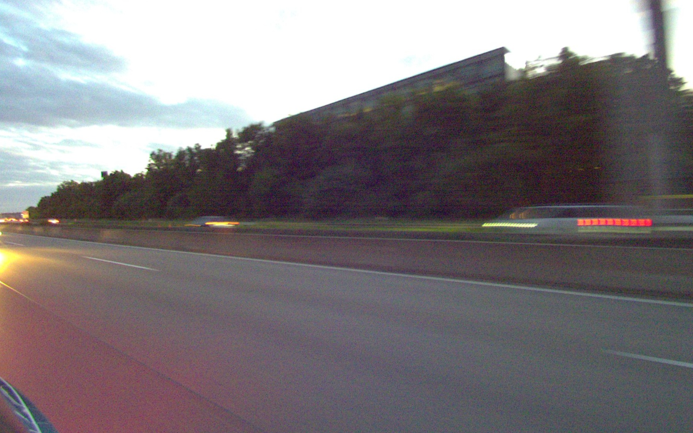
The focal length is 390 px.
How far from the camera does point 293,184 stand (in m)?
50.9

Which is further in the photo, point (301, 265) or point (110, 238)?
point (110, 238)

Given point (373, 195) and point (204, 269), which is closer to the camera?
point (204, 269)

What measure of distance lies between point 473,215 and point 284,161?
32.6m

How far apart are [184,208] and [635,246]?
7443 cm

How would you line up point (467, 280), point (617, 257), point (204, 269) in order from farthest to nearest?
point (204, 269) → point (467, 280) → point (617, 257)

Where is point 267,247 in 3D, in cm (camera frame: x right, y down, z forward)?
(-300, 112, 1453)

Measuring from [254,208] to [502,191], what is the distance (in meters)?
33.3

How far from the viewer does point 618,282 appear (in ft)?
25.0

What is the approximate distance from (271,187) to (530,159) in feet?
111

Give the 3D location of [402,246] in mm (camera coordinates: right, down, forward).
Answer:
(1528, 811, 10797)

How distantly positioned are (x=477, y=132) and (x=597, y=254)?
34.6m

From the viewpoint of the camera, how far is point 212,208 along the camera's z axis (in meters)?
60.6

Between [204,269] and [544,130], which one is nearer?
[204,269]

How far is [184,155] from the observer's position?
236 ft

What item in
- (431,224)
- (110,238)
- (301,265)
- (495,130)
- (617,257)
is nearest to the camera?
(617,257)

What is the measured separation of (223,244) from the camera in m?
16.4

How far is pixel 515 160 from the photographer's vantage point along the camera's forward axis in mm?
32373

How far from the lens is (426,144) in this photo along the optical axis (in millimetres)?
42475

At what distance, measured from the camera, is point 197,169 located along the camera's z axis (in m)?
71.3

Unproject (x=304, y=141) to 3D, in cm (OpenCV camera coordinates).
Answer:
(-603, -1029, 5465)

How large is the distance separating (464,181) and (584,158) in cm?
938

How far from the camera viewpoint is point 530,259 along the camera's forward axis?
8743 mm
